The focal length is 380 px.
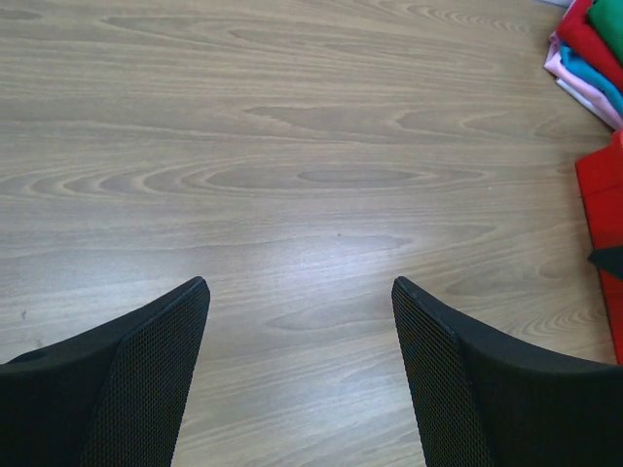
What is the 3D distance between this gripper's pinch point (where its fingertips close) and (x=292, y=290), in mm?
233

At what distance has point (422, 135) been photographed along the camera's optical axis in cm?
48.2

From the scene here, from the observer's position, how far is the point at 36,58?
13.29 inches

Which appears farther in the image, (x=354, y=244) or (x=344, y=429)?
(x=354, y=244)

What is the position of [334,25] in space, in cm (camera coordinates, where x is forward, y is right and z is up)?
(46.7, 2.5, 26.2)

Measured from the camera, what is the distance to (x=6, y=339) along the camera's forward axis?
0.289m

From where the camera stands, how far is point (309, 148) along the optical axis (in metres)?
0.419

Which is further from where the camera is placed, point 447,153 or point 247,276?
point 447,153

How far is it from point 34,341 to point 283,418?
21.7cm

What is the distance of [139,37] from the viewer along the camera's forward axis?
376 millimetres

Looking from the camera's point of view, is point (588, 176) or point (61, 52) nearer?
point (61, 52)

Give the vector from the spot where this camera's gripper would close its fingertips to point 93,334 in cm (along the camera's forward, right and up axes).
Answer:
(-5.9, -4.6, -0.4)

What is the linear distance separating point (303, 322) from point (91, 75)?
30.7 centimetres

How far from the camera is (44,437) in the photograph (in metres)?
0.062

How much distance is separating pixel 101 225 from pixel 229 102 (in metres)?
0.175

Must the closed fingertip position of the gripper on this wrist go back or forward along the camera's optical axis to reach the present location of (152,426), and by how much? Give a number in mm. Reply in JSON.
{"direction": "back", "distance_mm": 50}

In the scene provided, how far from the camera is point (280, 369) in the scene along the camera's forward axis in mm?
359

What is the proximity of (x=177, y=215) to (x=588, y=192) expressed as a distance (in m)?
0.576

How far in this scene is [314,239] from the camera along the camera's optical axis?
399mm

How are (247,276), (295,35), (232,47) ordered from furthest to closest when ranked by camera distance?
(295,35), (232,47), (247,276)

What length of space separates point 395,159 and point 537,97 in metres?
0.302

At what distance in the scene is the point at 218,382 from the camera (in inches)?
13.26

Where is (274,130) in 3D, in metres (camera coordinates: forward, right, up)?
(0.408, -0.043, 0.115)

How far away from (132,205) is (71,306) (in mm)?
98

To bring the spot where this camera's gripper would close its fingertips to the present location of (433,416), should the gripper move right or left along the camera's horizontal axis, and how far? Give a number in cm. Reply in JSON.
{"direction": "right", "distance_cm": 3.8}

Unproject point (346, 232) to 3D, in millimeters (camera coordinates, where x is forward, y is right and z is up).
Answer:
(414, 35, 7)

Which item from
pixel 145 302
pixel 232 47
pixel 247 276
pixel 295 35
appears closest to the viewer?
pixel 145 302
